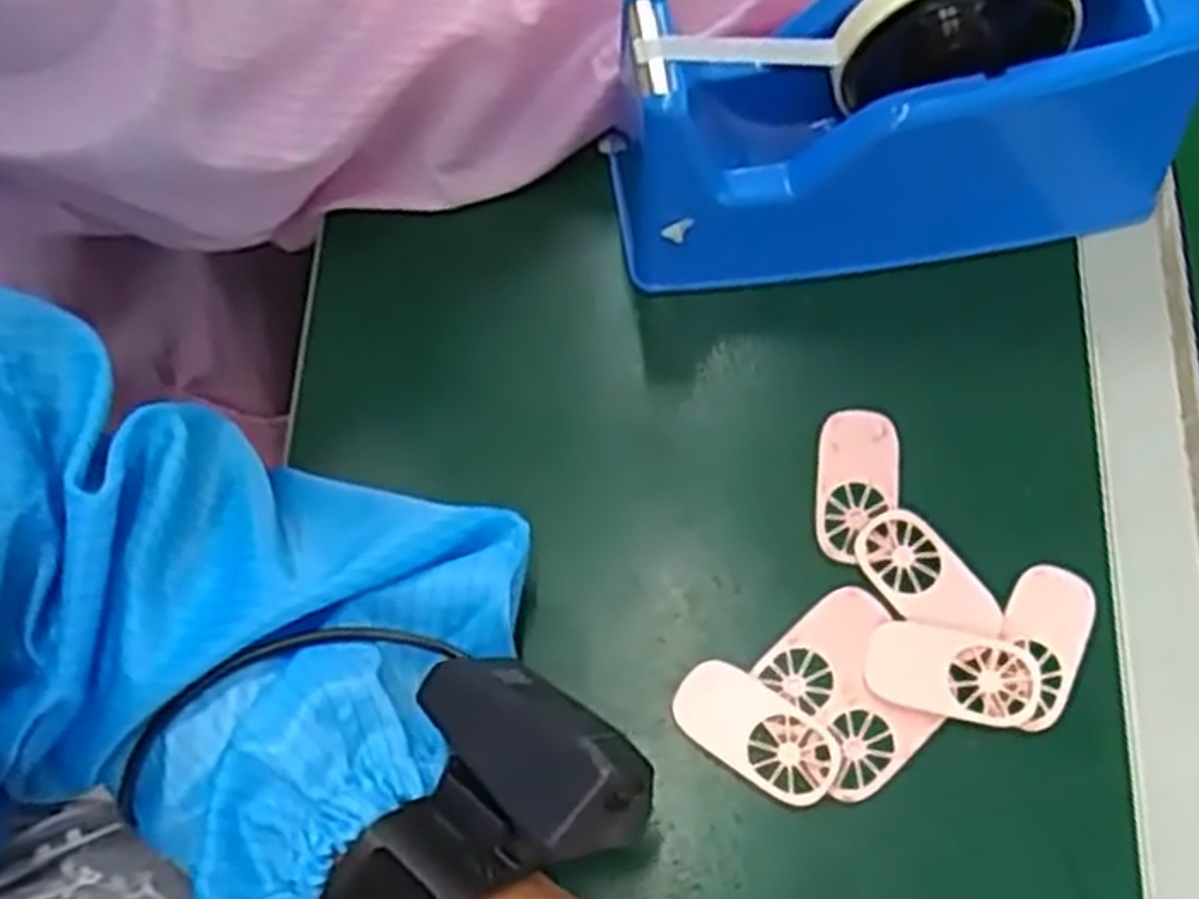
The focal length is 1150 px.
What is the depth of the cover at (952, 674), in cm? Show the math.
Endpoints: (865, 655), (1040, 693)
Physical span ≈ 6.0 cm
Span in pixels = sqrt((1040 - 865)^2 + (693 - 655)^2) = 179 px
Distance from the camera = focal length * physical span / span in pixels = 1150 * 6.0 / 179 = 38.5 cm
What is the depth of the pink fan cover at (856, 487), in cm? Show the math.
Endpoints: (860, 409), (854, 566)
Physical span ≈ 5.6 cm
Span in pixels = sqrt((860 - 854)^2 + (566 - 409)^2) = 157 px
Distance from the camera = focal length * physical span / span in pixels = 1150 * 5.6 / 157 = 41.0 cm
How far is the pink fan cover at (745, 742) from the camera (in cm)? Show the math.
Endpoints: (682, 682), (833, 785)
Physical span ≈ 6.1 cm
Span in pixels = sqrt((833 - 682)^2 + (785 - 682)^2) = 183 px
Distance from the camera = focal length * physical span / span in pixels = 1150 * 6.1 / 183 = 38.3 cm
